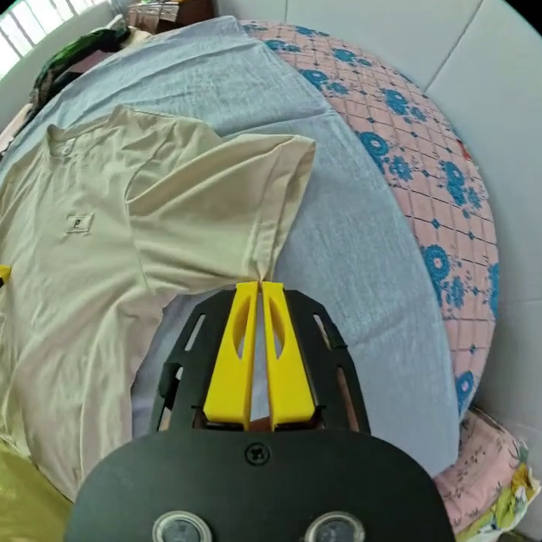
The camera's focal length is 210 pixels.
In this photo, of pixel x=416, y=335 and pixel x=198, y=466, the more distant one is pixel x=416, y=335.
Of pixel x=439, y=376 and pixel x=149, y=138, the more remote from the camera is pixel x=149, y=138.
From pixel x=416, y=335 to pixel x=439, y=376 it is 8.4cm.
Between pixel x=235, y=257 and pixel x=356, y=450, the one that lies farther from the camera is pixel x=235, y=257.
